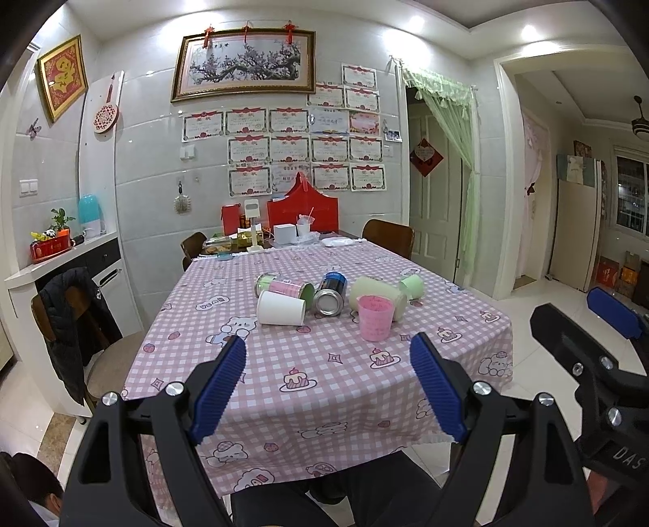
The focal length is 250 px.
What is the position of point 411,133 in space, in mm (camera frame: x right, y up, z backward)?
(934, 1531, -2356)

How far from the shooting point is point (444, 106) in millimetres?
1649

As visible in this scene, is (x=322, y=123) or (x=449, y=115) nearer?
(x=322, y=123)

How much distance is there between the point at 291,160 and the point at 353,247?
0.809m

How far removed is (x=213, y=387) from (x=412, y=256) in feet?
9.575

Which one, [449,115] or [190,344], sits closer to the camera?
[190,344]

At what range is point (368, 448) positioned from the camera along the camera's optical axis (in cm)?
38.4

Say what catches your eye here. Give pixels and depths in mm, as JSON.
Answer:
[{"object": "checked tablecloth", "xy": [325, 377], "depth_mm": 351}]

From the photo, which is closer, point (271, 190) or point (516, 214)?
point (271, 190)

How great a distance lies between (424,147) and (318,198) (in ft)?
5.557

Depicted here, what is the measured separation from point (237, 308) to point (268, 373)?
0.257 metres

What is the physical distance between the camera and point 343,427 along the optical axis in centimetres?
34.9

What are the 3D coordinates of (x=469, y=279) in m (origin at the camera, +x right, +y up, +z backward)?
(1.515, -0.082, -2.342)

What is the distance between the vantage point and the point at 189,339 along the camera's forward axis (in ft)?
1.420

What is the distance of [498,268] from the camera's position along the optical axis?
201.3cm

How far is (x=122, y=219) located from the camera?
1.228 meters

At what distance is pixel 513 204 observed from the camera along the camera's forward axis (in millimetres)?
1765

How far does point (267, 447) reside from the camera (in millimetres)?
304
